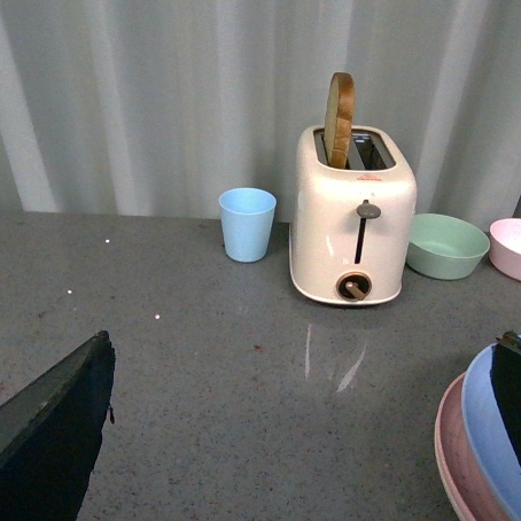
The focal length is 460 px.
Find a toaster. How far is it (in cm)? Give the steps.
Pixel: (348, 239)
Edges: (295, 210), (411, 220)
Apparent size = √((411 − 295)² + (220 − 210)²) = 116 px
Real size ≈ 13.0 cm
Depth = focal length × real size ÷ apparent size = 460 × 13.0 ÷ 116 = 51.6 cm
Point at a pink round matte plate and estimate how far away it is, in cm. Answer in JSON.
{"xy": [473, 500], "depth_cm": 35.0}
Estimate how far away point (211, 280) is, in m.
0.606
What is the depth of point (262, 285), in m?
0.602
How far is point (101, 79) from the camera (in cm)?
62.2
